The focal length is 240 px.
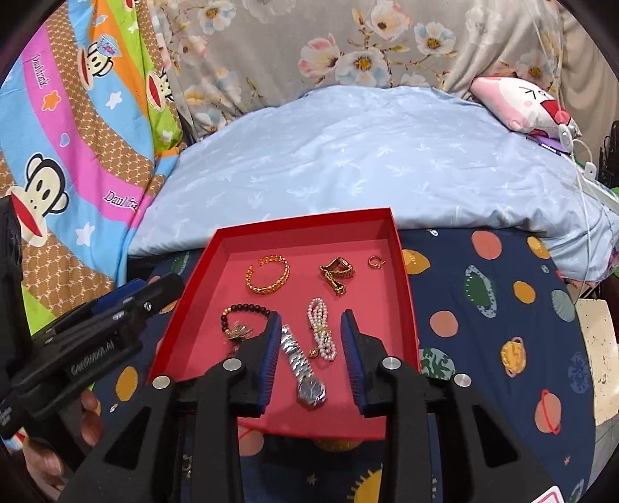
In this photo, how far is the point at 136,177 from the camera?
500 mm

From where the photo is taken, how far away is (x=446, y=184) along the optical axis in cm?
31.2

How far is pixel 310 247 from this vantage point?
12.65 inches

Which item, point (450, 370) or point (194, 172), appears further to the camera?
point (194, 172)

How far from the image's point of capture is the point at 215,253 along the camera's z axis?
0.317 m

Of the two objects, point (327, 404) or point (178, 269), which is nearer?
point (327, 404)

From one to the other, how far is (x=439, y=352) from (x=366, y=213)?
177mm

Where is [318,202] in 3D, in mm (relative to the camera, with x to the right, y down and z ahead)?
(12, -83, 337)

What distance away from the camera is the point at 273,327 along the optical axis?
0.104 metres

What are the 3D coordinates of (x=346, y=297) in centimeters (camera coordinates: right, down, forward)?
(3.8, 4.0, 25.7)

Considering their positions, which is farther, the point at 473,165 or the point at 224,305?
the point at 473,165

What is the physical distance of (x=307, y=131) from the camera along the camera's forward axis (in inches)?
23.44

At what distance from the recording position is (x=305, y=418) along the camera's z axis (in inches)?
6.94

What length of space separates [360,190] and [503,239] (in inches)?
8.77

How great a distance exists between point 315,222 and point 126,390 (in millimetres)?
351

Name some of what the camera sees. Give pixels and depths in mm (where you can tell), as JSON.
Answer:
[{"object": "silver watch", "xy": [304, 370], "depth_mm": 205}, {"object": "red tray", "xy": [402, 271], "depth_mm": 213}, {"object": "pearl bracelet", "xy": [322, 329]}]

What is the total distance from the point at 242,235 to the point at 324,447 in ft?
0.905

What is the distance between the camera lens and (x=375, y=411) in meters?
0.061
